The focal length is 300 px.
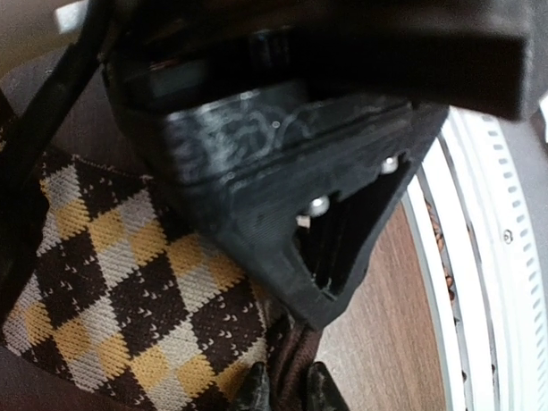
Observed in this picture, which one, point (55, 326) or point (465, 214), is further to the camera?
point (465, 214)

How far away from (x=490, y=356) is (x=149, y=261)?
0.631 ft

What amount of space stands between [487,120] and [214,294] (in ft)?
0.716

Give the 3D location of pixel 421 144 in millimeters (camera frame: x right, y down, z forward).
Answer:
(34, -14, 62)

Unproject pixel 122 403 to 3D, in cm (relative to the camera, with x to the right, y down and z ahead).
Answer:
(-5.3, 6.6, 7.8)

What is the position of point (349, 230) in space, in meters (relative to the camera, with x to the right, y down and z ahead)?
(0.020, 0.007, 0.079)

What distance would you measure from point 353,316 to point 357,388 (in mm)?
32

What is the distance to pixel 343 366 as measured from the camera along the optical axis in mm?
109

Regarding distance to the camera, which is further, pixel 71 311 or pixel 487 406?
pixel 487 406

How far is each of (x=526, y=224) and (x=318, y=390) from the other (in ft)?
0.673

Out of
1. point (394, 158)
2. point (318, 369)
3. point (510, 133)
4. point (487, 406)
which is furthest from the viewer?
point (510, 133)

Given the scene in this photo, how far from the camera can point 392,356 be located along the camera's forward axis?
11.6cm

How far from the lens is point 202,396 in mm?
87

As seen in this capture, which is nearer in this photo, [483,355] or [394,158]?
[394,158]

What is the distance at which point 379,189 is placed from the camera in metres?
0.071

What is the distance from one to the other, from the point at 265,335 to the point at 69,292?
7.0 cm

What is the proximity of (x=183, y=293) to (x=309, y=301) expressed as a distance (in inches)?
1.72

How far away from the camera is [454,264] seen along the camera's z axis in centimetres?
13.9

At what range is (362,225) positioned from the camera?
77mm

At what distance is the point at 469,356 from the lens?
13.0 cm

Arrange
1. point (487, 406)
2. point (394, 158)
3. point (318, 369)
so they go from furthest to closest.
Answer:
point (487, 406), point (318, 369), point (394, 158)

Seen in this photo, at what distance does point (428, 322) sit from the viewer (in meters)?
0.127

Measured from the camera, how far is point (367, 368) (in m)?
0.112
